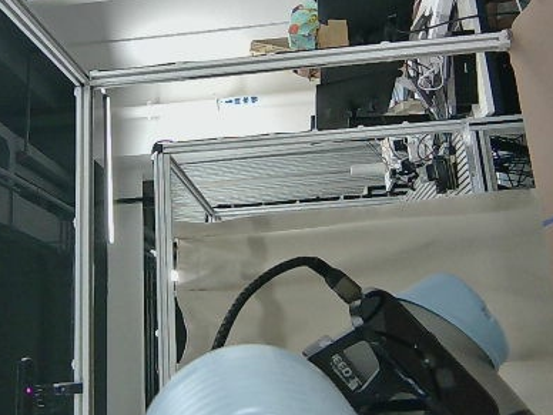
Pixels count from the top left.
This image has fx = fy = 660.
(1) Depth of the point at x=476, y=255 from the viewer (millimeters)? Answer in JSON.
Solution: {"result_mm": 1886}
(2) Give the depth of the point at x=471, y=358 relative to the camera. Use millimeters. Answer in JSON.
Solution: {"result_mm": 431}
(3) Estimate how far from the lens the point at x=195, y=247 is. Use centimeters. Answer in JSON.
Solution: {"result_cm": 194.9}
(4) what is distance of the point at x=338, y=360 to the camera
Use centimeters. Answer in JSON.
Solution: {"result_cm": 40.5}
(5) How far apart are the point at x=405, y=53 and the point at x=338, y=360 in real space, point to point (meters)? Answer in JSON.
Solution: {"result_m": 1.081}
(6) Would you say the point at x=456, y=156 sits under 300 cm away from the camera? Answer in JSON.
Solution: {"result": true}
